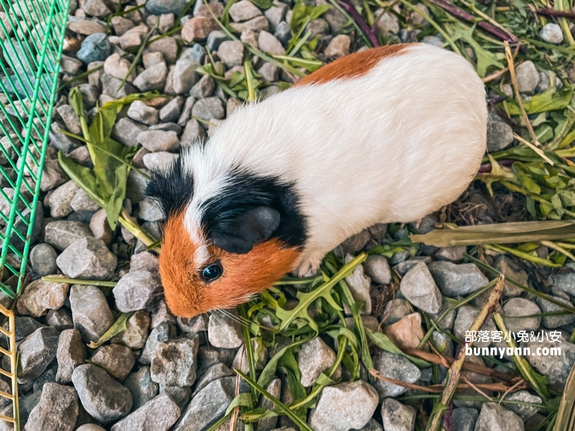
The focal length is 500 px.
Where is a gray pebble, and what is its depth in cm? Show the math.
Pixel: (359, 288)
Edges: (351, 254), (365, 314)
Apparent span = sqrt((365 - 351)^2 + (314 - 254)^2) = 62 px
Actual span: about 3.8 cm
Depth = focal length * actual span / apparent span = 500 * 3.8 / 62 = 30.6 cm
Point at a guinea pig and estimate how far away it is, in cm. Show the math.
Pixel: (316, 170)
Edges: (160, 262), (479, 80)
Apparent span = sqrt((479 - 160)^2 + (262 - 80)^2) = 367 px
Actual span: about 20.4 cm
Depth = focal length * actual span / apparent span = 500 * 20.4 / 367 = 27.8 cm
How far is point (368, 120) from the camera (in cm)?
27.4
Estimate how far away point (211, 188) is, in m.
0.260
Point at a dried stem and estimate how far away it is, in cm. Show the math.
Pixel: (517, 93)
Edges: (503, 43), (536, 145)
Apparent span = sqrt((536 - 503)^2 + (145 - 43)^2) = 107 px
Actual span: about 7.8 cm
Depth = focal length * actual span / apparent span = 500 * 7.8 / 107 = 36.4 cm
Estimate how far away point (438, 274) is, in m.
0.312
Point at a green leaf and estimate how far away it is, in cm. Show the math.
Pixel: (314, 295)
Edges: (280, 327), (366, 256)
Apparent span = sqrt((366 - 280)^2 + (327 - 256)^2) = 112 px
Actual span: about 6.7 cm
Depth = focal length * actual span / apparent span = 500 * 6.7 / 112 = 29.9 cm
